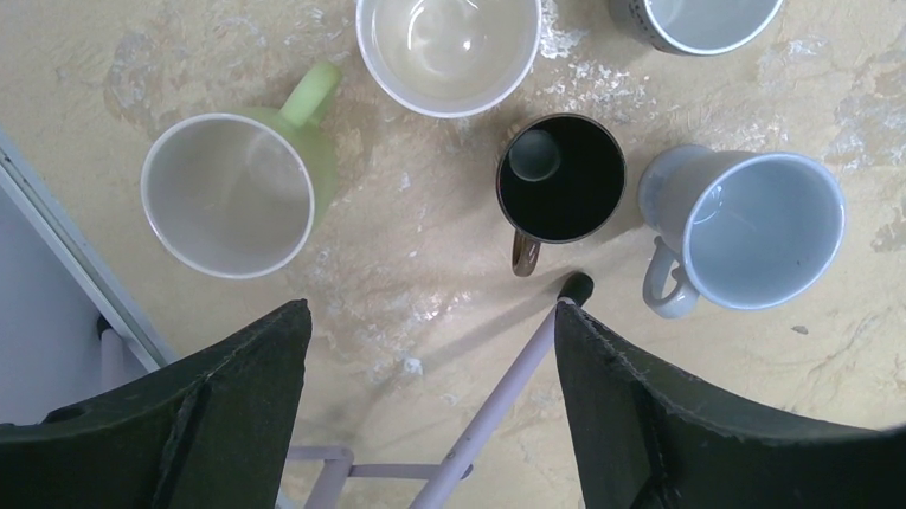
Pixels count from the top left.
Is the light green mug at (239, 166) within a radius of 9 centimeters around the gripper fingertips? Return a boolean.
False
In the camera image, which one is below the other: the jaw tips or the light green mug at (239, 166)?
The jaw tips
